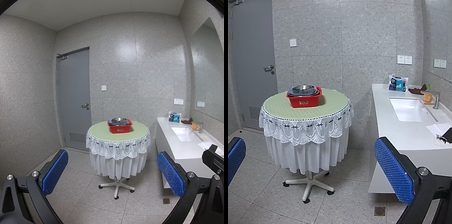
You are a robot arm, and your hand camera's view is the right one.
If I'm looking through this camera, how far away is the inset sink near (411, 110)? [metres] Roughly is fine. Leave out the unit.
1.2

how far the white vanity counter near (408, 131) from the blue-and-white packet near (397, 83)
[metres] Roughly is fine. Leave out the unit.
0.8

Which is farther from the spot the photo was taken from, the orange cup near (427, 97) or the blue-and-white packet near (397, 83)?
blue-and-white packet

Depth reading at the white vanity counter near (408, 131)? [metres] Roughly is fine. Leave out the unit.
0.8

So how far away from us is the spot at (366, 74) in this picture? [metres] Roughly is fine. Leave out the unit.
1.6

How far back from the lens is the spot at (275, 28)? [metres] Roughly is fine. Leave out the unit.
1.5

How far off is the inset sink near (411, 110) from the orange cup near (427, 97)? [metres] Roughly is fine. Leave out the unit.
0.2

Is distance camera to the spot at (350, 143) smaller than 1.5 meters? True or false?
False.

